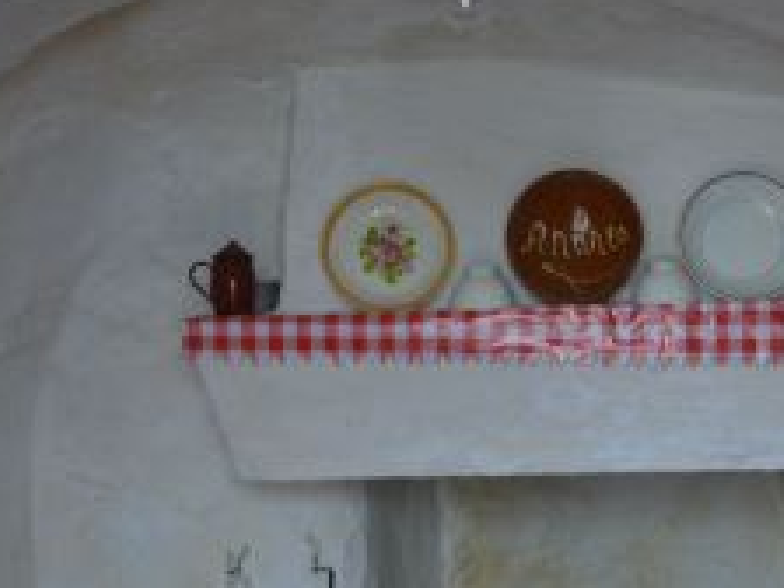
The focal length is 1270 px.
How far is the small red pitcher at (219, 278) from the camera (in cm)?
325.4
